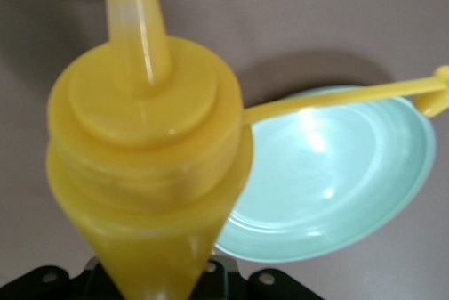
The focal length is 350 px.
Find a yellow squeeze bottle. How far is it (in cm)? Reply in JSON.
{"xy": [150, 150], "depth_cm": 7.0}
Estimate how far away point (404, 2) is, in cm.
22.6
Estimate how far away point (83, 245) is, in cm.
32.2
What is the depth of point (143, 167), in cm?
6.8
